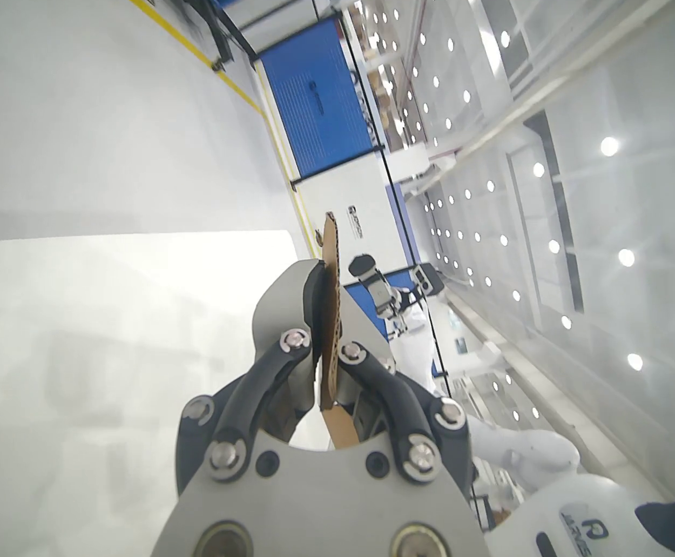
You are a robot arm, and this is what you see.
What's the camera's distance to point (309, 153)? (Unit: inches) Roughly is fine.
roughly 123 inches
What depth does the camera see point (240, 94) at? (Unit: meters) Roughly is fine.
roughly 2.40 meters
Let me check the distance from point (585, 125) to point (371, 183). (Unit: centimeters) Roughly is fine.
roughly 299 centimeters
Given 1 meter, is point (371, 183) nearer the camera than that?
no
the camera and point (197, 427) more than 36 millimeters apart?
yes
